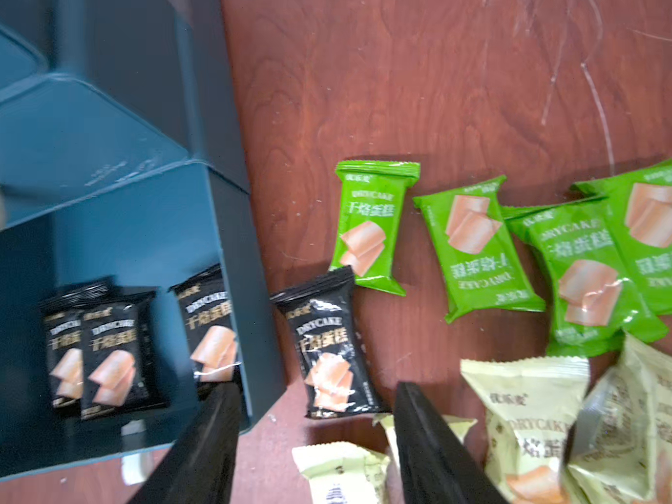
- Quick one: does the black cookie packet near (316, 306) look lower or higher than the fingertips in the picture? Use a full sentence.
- The black cookie packet near (316, 306) is higher in the picture.
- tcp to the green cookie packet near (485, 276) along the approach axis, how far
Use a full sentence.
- The approach depth from the fingertips to the green cookie packet near (485, 276) is about 86 mm.
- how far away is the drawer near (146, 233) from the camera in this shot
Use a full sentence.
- The z-distance from the camera to the drawer near (146, 233) is 258 mm.
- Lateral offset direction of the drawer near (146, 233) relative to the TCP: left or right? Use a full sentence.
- To line up with the drawer near (146, 233), the gripper must shift left.
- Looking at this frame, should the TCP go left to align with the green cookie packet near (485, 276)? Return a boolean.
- false
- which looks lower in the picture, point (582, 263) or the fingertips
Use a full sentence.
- In the picture, the fingertips appear lower than point (582, 263).
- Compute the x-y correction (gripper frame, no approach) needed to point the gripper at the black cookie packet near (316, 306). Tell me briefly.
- Go 4 mm to the left and 41 mm down.
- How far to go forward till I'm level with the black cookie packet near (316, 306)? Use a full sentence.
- In the gripper's forward direction, the gap from the tips to the black cookie packet near (316, 306) measures 89 mm.
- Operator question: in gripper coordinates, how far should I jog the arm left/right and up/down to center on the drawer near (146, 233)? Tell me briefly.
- You'd move 139 mm to the left and 37 mm down.
